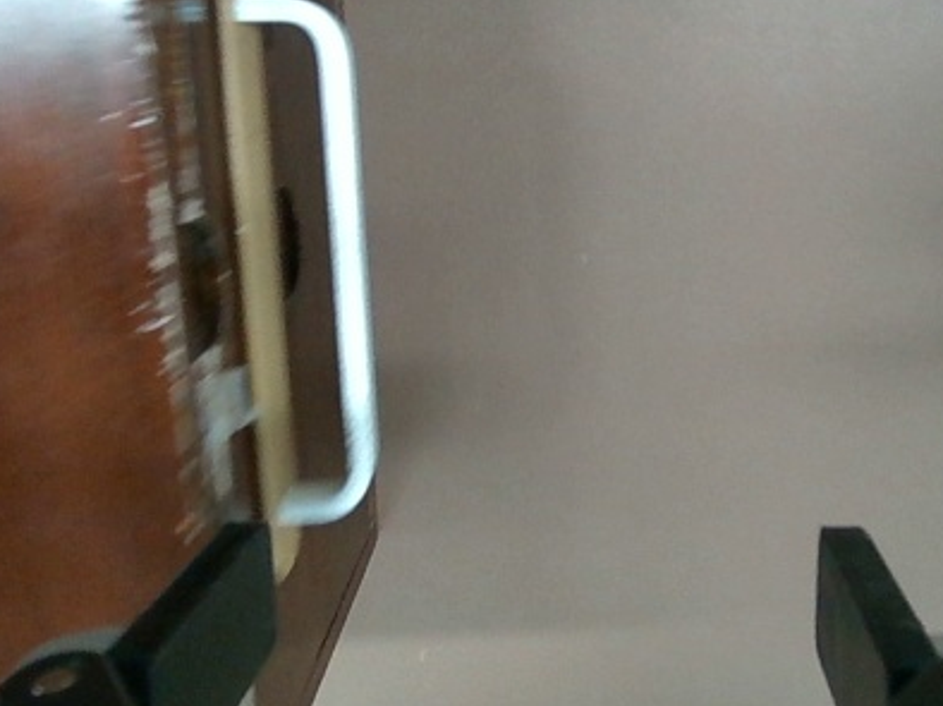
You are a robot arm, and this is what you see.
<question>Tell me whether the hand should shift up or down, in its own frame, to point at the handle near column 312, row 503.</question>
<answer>down</answer>
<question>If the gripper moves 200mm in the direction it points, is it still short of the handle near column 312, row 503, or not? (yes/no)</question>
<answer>no</answer>
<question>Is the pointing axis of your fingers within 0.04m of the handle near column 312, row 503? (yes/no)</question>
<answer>no</answer>
